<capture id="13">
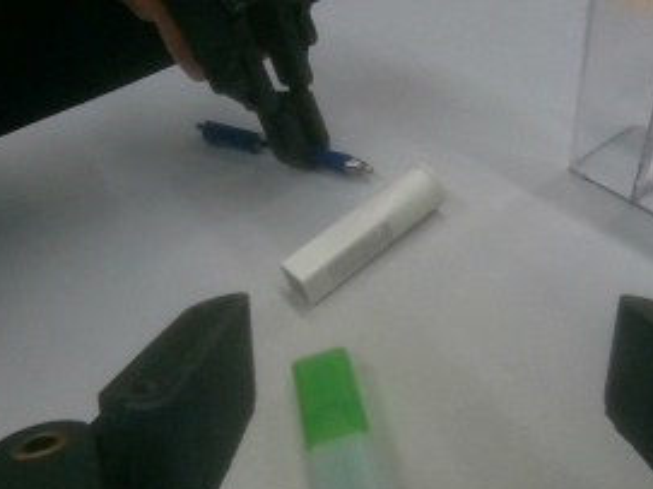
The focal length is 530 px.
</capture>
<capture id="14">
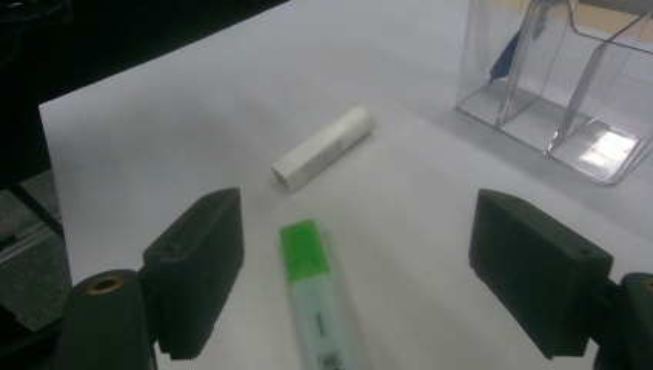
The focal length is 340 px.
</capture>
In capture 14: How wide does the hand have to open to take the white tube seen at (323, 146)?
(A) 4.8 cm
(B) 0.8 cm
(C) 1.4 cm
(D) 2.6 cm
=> D
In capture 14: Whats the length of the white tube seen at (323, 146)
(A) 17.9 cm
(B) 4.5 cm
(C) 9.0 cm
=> C
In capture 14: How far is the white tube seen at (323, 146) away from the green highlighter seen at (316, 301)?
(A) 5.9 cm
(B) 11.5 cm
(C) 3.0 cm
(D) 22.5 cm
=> B
